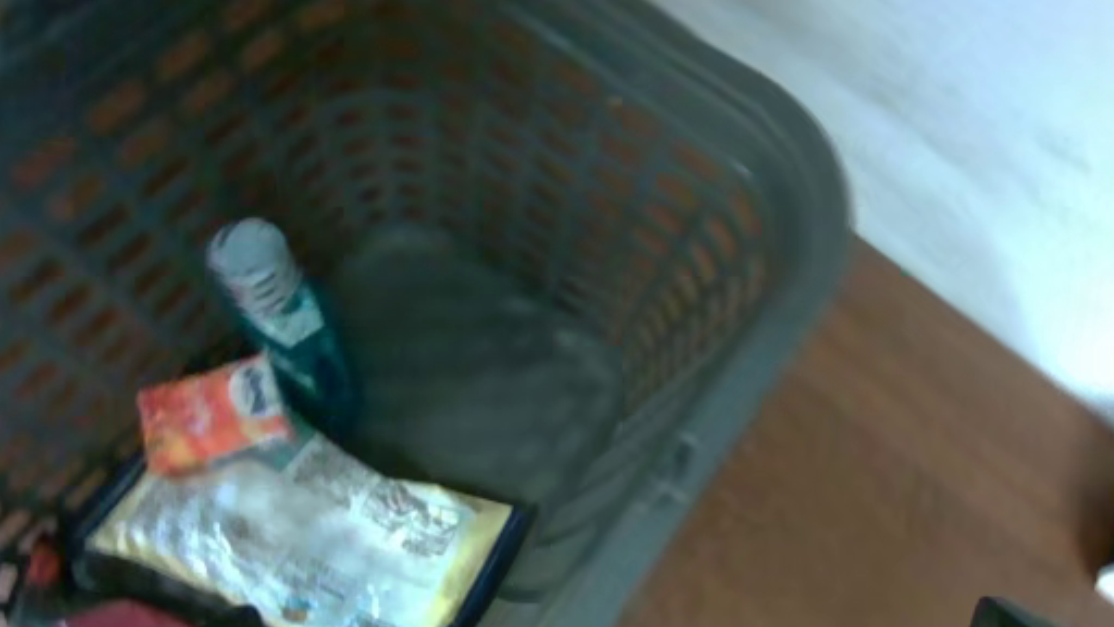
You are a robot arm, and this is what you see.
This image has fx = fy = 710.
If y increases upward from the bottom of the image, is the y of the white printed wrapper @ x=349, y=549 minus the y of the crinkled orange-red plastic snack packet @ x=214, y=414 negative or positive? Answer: negative
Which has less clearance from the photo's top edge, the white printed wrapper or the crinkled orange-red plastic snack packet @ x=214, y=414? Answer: the crinkled orange-red plastic snack packet
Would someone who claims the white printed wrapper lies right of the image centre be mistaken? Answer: yes
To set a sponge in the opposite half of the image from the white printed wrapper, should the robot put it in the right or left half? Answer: right
